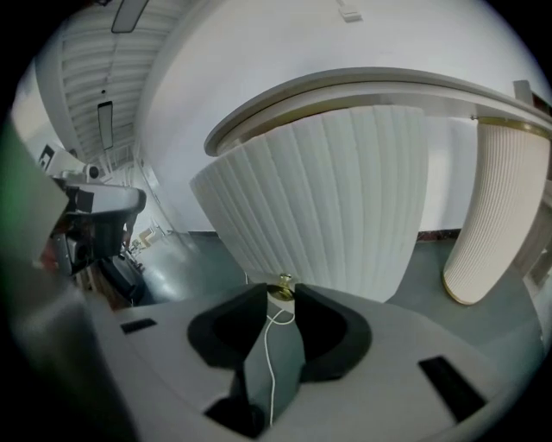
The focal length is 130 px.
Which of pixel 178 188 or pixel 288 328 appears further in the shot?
pixel 178 188

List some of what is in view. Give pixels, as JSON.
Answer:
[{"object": "brass knob", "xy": [282, 283]}]

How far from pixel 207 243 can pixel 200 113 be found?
155.7 centimetres

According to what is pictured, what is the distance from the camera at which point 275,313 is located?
0.59m

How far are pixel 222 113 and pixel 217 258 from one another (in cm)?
138.3

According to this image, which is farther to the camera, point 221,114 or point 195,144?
point 195,144

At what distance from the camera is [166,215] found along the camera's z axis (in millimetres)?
2296

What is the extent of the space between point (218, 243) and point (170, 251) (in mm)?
1357

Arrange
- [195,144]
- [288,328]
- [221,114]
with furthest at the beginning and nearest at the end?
[195,144]
[221,114]
[288,328]

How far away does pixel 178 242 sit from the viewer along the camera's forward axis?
7.107ft

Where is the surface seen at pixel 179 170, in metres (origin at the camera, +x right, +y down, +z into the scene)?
(-1.197, -0.588, 1.286)

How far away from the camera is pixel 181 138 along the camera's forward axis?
1.01 metres

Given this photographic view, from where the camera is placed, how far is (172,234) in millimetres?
2703

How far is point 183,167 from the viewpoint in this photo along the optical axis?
1.23 meters

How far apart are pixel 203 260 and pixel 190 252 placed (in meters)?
0.47

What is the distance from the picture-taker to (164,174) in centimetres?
149.9

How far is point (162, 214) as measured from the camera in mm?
2426

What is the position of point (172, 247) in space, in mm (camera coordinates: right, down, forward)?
(-2095, 548, 2088)
